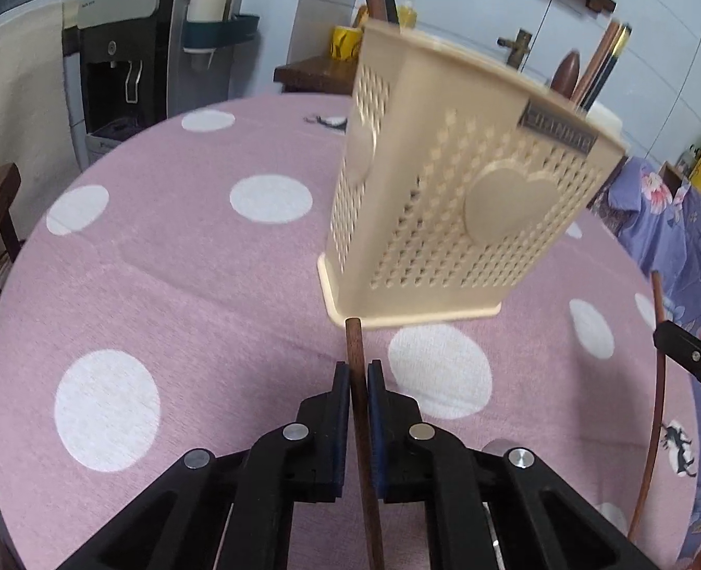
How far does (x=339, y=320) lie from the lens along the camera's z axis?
18.5 centimetres

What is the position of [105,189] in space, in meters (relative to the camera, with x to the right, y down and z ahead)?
(-0.228, -0.089, 0.221)

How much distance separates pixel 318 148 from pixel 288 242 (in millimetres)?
159

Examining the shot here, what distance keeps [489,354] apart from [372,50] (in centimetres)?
18.9

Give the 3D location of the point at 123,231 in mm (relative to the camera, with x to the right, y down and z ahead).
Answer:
(-172, -41, 196)

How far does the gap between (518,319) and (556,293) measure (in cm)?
7.5

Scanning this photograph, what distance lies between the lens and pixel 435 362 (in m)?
0.18

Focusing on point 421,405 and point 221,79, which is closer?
point 421,405

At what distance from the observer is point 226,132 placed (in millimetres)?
319

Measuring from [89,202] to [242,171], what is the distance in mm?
150

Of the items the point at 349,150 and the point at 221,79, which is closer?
the point at 349,150

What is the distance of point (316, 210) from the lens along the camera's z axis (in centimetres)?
25.3

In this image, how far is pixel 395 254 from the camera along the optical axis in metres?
0.14

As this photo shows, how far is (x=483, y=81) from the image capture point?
80 mm

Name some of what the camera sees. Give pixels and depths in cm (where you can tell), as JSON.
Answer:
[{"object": "round pink dotted table", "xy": [176, 278], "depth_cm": 18.2}, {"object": "beige perforated utensil holder", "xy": [463, 189], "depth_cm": 11.9}, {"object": "water dispenser", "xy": [124, 69]}, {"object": "brown wooden chopstick", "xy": [356, 351], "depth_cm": 13.1}]

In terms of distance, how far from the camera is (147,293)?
0.17 meters

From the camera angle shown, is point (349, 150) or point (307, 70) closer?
point (349, 150)

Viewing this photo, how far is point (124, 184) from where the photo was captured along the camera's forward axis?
0.23 m
